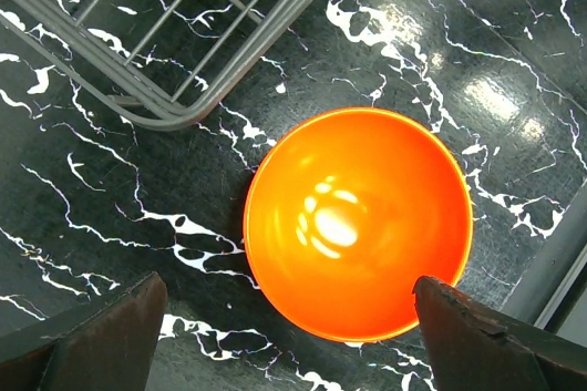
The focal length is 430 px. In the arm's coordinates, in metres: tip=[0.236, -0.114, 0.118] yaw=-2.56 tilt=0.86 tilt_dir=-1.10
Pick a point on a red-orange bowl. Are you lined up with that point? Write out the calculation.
Red-orange bowl: pixel (358, 225)
Spot straight below the gripper: (276, 266)
Gap right in the image ≈ 0.047 m
Gap up in the image ≈ 0.021 m
Image right, in the arm's axes = (cos(yaw), sin(yaw)) = (cos(-2.56), sin(-2.56)) = (-0.836, -0.549)
Image up, in the arm's axes = (-sin(yaw), cos(yaw)) = (0.549, -0.836)
Move = gap right × image right + gap up × image up = 0.047 × (-0.836, -0.549) + 0.021 × (0.549, -0.836) = (-0.028, -0.043) m
New position = tip + move = (0.236, -0.114) + (-0.028, -0.043) = (0.208, -0.157) m
Distance to move = √((-0.028)² + (-0.043)²) = 0.051 m
Lined up (within 0.02 m)? 0.051 ≥ 0.02, so no
